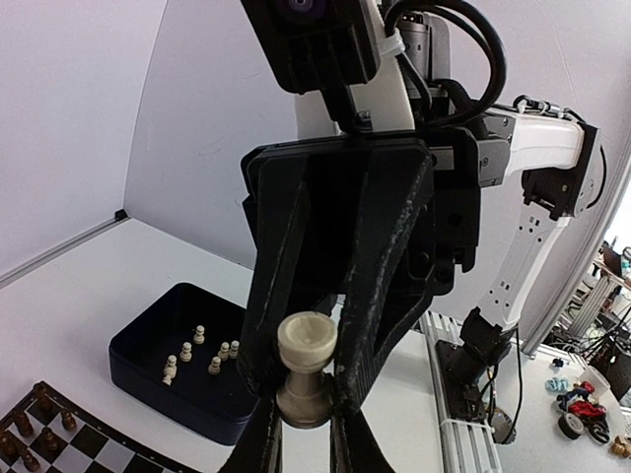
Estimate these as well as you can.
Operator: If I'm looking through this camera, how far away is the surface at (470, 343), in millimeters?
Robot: Around 483 millimeters.
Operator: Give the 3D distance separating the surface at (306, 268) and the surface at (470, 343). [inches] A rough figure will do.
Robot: It comes to 19 inches.
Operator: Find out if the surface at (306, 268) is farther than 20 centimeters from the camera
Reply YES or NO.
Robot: NO.
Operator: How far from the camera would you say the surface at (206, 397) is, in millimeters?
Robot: Approximately 370 millimeters.
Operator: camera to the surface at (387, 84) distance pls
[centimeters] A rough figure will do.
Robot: It's about 12 centimeters away.
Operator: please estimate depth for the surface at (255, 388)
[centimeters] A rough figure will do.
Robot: Estimated at 8 centimeters.
